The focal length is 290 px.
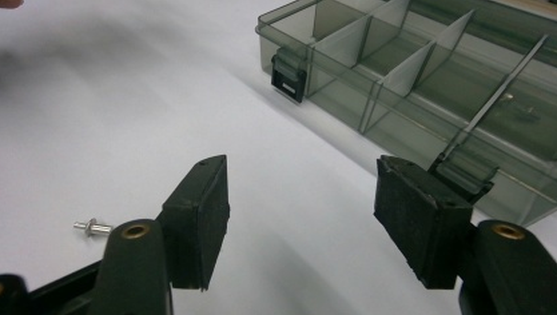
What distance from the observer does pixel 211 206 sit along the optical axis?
75 mm

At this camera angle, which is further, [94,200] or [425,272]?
[94,200]

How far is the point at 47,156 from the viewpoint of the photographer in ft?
0.569

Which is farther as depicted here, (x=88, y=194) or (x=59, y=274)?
(x=88, y=194)

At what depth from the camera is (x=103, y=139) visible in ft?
0.599

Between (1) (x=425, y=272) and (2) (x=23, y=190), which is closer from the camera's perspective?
(1) (x=425, y=272)

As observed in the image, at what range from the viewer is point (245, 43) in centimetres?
25.3

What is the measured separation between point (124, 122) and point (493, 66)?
10.97 inches

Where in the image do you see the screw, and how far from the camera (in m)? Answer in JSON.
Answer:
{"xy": [90, 226], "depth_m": 0.145}

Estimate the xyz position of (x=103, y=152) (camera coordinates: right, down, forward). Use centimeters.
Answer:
(-10.7, -0.3, 17.6)

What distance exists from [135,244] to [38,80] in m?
0.229

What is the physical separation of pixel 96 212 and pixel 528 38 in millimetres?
293

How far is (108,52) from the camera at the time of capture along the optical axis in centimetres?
24.0

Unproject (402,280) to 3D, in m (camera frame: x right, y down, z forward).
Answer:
(0.058, 0.057, 0.134)

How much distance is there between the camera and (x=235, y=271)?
0.135 metres

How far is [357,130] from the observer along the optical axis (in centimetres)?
18.8

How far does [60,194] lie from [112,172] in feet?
0.091

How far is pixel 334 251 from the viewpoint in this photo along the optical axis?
0.142 m
